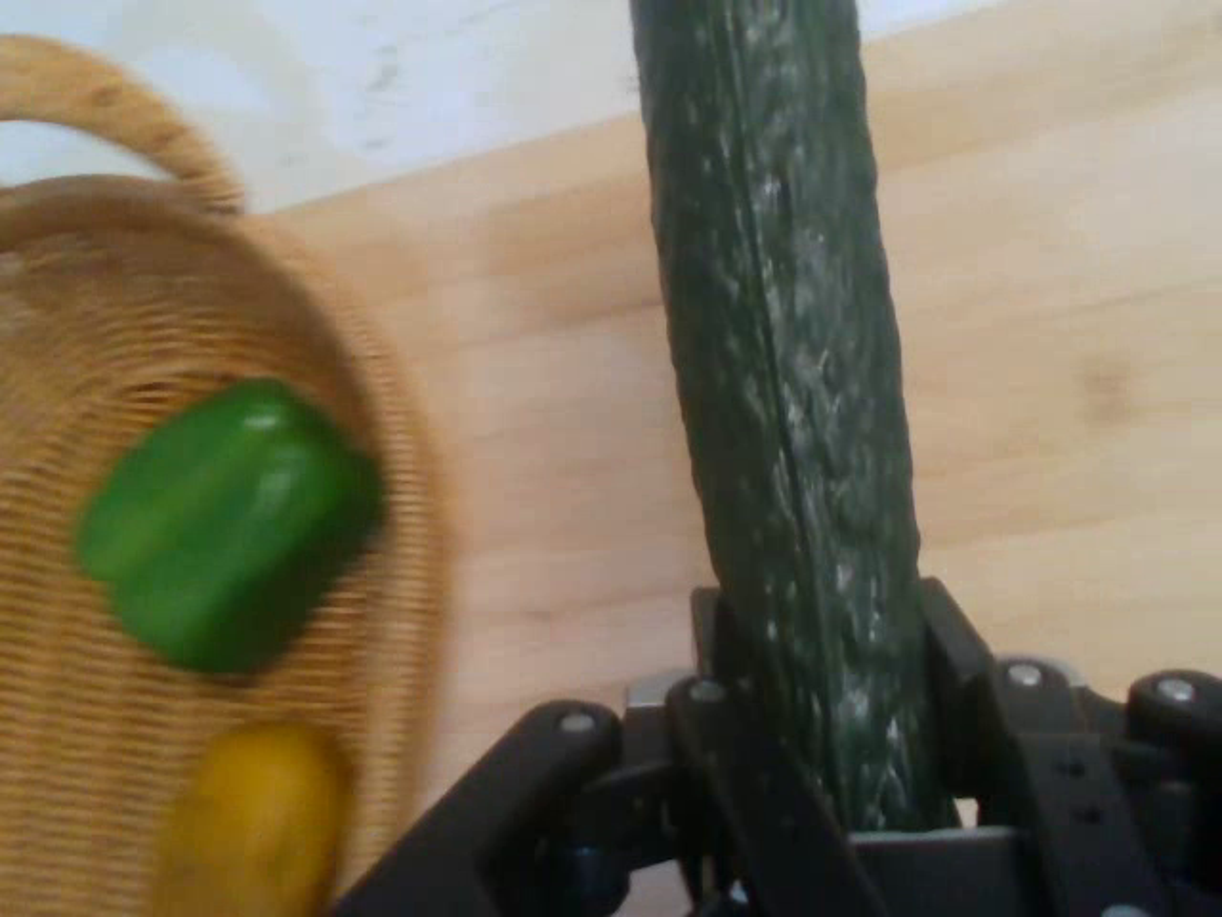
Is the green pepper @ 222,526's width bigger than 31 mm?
Yes.

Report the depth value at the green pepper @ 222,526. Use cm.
33.7 cm.

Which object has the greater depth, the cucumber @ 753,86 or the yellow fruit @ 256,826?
The yellow fruit.

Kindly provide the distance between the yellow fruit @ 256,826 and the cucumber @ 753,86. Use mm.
248 mm.

